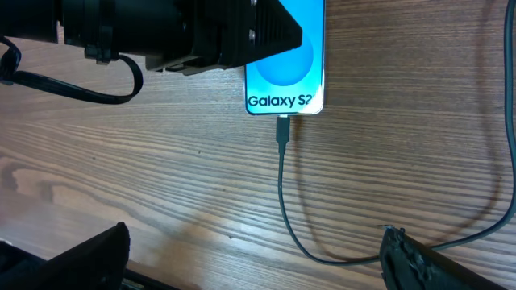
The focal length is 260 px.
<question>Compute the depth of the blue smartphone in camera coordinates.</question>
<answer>23.6 centimeters</answer>
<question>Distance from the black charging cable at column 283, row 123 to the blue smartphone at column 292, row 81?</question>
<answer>3.9 centimeters</answer>
